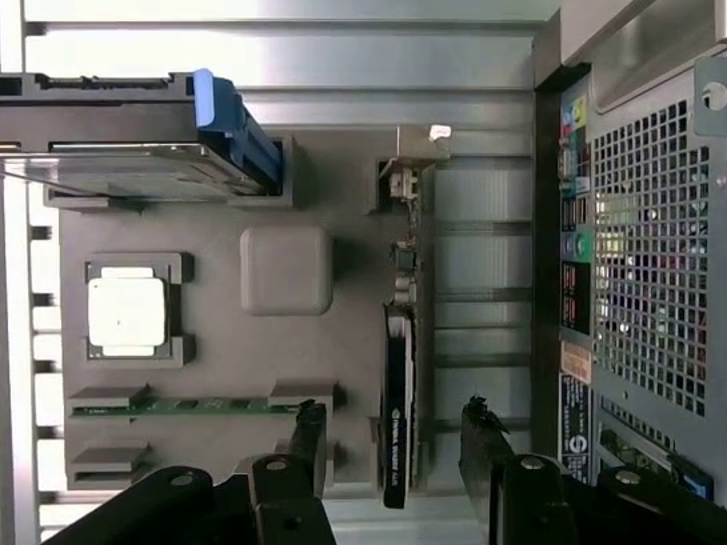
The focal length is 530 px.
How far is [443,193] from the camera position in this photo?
1.029 feet

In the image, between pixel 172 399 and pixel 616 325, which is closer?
pixel 616 325

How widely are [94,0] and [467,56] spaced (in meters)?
0.224

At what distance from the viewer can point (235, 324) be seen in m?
0.309

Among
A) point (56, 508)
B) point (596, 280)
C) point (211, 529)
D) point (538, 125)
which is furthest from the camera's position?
point (56, 508)

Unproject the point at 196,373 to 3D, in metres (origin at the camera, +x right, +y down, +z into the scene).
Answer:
(-0.098, 0.059, 0.310)

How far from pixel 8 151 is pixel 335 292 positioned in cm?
18.3

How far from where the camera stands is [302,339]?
31.1 cm

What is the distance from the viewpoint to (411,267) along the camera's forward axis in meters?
0.236

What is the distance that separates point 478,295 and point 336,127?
13.2 centimetres

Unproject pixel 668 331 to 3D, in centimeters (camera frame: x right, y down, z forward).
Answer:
(11.6, 2.2, 19.6)

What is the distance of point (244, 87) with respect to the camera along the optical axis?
31.0 cm

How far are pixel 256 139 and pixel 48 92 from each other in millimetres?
77

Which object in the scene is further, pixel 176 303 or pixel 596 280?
pixel 176 303

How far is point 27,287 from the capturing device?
0.313 meters

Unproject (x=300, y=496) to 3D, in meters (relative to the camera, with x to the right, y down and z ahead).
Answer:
(-0.011, 0.040, 0.094)

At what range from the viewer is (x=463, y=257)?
0.316 meters

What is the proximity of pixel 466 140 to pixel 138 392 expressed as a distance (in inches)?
9.43

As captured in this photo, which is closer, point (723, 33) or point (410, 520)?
point (723, 33)

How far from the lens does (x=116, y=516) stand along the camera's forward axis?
0.086 meters

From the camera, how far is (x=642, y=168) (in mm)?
212

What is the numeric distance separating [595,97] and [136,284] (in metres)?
0.260

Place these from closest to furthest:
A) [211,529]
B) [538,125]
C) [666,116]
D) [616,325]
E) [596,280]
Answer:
[211,529], [666,116], [616,325], [596,280], [538,125]
